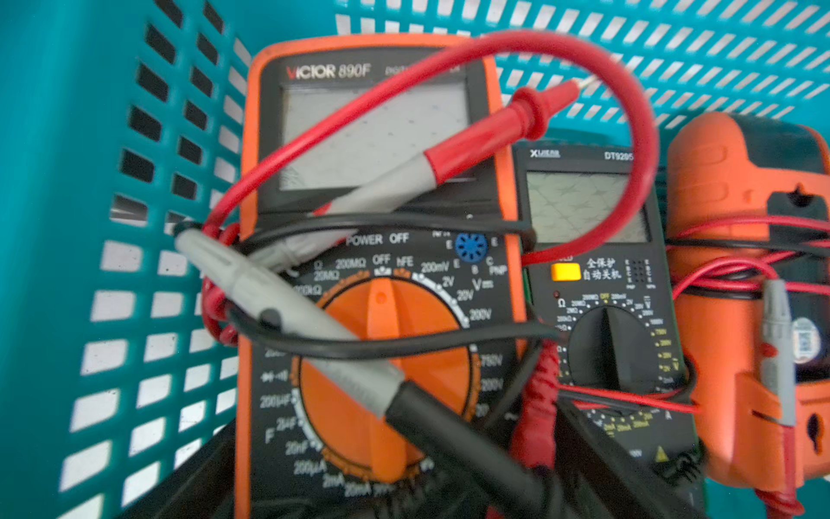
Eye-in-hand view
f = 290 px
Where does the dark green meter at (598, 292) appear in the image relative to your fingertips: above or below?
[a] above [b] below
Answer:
a
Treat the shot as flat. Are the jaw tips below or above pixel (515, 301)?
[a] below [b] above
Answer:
a
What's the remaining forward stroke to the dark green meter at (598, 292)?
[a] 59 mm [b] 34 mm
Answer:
a
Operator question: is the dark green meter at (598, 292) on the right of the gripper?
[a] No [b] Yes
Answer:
b
